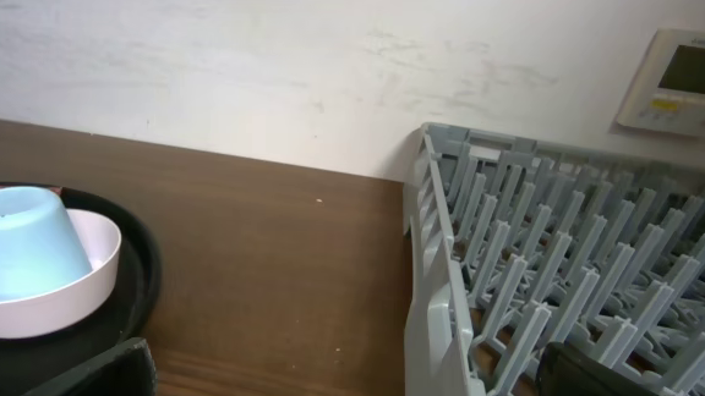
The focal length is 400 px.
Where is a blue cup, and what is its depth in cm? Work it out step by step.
Pixel: (27, 258)
Edge pixels: (9, 188), (36, 295)
Apparent size = √((36 − 9)² + (295 − 188)²) = 110 px
Physical size ≈ 7.6 cm
Depth = focal length × physical size ÷ apparent size = 400 × 7.6 ÷ 110 = 27.6 cm
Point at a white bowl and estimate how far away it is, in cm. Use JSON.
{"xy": [32, 315], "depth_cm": 26.2}
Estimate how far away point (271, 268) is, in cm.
39.7
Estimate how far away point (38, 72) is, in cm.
59.3
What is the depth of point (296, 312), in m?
0.349
